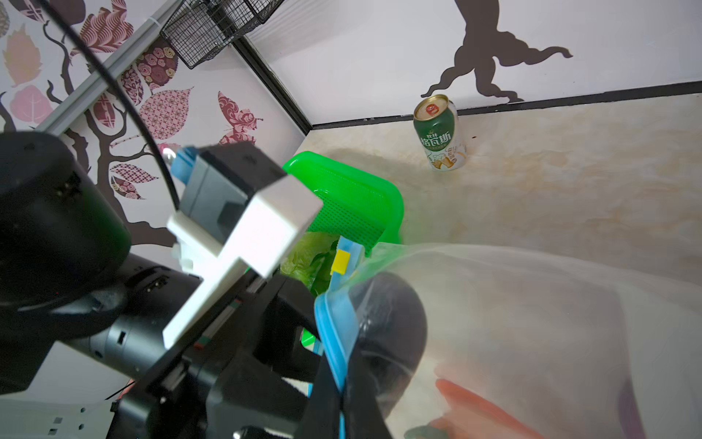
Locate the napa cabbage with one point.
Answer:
(313,259)

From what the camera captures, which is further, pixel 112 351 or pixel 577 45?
pixel 577 45

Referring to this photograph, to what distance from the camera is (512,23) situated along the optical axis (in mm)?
390

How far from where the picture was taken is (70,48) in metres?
0.50

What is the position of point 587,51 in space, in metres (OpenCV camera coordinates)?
(0.367, -0.218, 0.366)

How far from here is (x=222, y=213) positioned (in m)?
0.09

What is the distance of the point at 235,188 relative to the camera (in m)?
0.09

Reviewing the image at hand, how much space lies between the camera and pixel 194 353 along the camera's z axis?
110 mm

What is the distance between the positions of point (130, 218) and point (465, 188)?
0.76 m

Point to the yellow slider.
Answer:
[340, 261]

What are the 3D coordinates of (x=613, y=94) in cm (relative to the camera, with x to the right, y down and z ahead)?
(41.0, -15.9, 36.9)

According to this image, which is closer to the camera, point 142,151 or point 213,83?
point 142,151

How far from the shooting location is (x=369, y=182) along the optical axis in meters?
0.41

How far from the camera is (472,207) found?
0.39 m

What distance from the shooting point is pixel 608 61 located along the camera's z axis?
1.184 ft

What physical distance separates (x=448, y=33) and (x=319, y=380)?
549 millimetres

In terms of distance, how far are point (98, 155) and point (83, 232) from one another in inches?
24.70

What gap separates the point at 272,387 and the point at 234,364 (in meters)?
0.02

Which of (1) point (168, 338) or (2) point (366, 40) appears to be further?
(2) point (366, 40)
